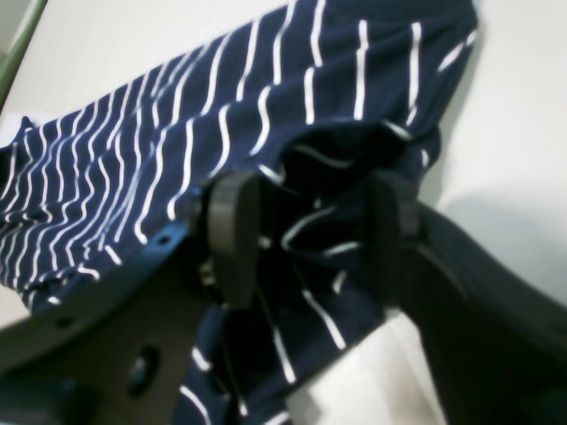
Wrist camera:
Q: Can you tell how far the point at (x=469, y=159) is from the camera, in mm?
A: approximately 131 millimeters
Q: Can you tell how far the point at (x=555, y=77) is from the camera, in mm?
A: approximately 119 millimeters
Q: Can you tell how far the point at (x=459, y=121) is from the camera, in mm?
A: approximately 133 millimeters
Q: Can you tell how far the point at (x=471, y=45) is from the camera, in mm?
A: approximately 137 millimeters
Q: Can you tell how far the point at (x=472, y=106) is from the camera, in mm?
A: approximately 134 millimeters
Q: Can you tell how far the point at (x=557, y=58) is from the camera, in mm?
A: approximately 119 millimeters
